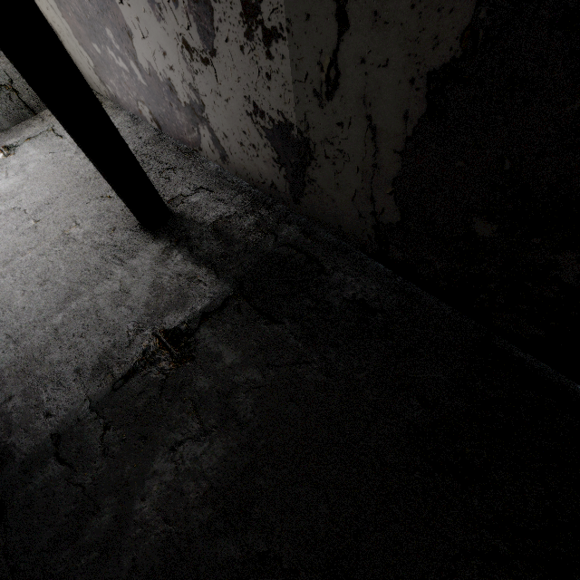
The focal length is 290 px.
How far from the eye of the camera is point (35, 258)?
543 cm

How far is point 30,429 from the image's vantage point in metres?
3.82

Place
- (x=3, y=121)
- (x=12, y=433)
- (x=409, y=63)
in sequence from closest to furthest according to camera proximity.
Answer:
(x=409, y=63)
(x=12, y=433)
(x=3, y=121)

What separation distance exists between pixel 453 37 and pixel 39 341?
6.15m

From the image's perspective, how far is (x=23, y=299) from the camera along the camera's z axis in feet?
16.3

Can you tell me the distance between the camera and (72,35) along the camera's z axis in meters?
7.01

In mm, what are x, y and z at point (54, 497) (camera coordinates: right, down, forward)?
(-2746, 2418, 3387)

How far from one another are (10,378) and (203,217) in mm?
3818

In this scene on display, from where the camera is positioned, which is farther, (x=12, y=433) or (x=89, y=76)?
(x=89, y=76)

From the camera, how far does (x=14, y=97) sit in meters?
7.92

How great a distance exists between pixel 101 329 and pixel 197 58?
4.26 meters

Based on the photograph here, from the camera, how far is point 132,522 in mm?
3172

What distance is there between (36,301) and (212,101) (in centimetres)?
444

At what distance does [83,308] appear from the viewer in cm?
471

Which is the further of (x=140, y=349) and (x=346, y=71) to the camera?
(x=140, y=349)

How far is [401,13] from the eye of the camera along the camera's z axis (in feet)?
6.96

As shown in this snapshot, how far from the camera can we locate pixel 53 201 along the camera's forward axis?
6.24m

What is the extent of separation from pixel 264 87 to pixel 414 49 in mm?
2028

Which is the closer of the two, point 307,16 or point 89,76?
point 307,16

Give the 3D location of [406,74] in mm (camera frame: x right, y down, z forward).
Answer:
(954, -1764, 2377)

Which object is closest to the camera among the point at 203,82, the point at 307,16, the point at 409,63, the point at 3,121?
the point at 409,63

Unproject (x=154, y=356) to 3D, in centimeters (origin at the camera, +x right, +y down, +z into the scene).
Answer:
(-193, 95, 413)

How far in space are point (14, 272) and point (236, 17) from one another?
5612mm
